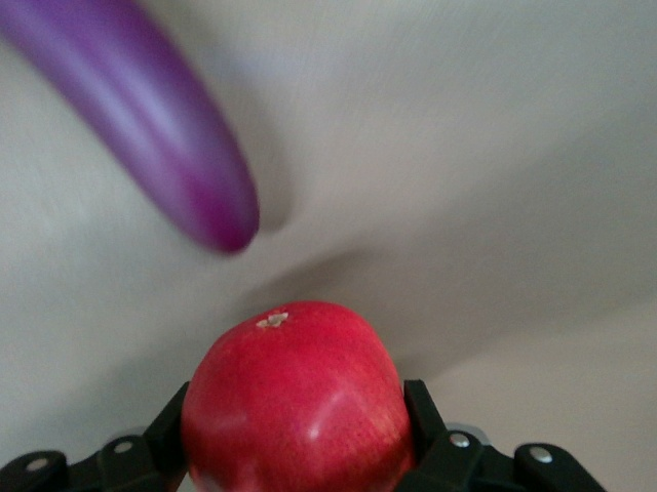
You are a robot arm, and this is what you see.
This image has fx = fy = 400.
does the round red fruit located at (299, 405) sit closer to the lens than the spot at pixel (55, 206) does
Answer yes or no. yes
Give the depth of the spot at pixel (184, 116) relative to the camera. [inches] 5 in
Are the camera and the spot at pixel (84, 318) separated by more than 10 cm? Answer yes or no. yes
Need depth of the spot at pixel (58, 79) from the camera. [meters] 0.11 m
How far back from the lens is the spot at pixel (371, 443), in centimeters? 10 cm
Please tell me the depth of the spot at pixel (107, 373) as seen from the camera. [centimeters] 19 cm
